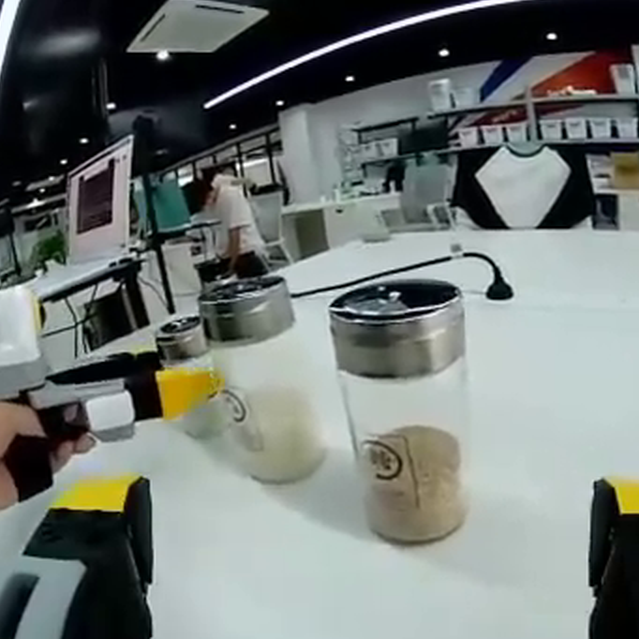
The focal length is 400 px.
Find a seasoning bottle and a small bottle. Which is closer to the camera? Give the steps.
Seasoning bottle: pixel (398, 330), depth ≈ 13.5 cm
Small bottle: pixel (180, 343), depth ≈ 26.6 cm
Depths: 13.5 < 26.6
Answer: seasoning bottle
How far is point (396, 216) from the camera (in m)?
3.508
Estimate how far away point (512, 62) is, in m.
4.325
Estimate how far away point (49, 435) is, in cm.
17.4
